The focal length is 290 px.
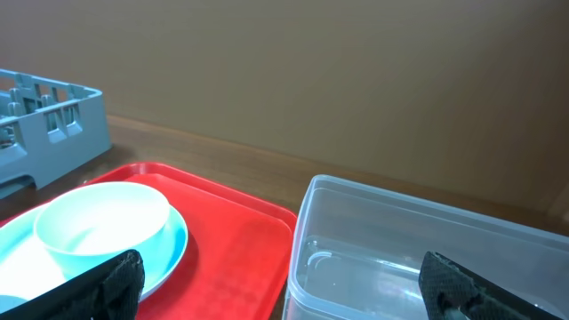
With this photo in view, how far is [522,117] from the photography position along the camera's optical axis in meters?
0.505

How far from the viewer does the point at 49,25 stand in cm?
61.6

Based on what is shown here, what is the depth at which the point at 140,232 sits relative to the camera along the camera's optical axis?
34.2 cm

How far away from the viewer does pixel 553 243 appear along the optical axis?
305 mm

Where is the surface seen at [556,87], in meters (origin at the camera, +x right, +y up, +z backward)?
(0.458, 0.119, -0.478)

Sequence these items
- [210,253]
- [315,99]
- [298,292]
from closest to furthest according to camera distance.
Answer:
1. [298,292]
2. [210,253]
3. [315,99]

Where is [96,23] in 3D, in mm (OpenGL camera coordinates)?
(-385, 282, -594)

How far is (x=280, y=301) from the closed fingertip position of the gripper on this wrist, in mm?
234

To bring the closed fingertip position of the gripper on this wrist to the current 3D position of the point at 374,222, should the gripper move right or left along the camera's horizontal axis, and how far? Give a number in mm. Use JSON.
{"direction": "right", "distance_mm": 121}

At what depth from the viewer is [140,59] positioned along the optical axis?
60.6cm

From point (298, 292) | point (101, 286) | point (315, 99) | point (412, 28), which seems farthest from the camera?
point (315, 99)

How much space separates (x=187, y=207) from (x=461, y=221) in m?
0.358

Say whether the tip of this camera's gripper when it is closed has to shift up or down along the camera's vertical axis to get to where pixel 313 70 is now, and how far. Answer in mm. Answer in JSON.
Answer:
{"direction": "up", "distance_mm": 202}

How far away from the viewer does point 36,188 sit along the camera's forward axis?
0.397 m

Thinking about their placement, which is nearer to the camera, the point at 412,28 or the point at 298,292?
the point at 298,292

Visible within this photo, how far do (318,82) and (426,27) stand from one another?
200 millimetres

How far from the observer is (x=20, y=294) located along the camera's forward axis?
258 mm

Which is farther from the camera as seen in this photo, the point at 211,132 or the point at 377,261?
the point at 211,132

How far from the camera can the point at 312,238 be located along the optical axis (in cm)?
38.3

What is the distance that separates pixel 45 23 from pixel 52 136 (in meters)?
0.385

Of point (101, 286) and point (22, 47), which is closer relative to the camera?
point (101, 286)

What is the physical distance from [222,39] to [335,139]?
29.8cm

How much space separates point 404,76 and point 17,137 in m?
0.586

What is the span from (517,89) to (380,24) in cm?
25.9

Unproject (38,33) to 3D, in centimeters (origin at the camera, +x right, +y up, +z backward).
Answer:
(-53.5, 27.6, -62.9)

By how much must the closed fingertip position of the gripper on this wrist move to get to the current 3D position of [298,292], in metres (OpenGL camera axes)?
(0.012, -0.062, -0.114)

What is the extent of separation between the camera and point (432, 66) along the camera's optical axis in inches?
19.70
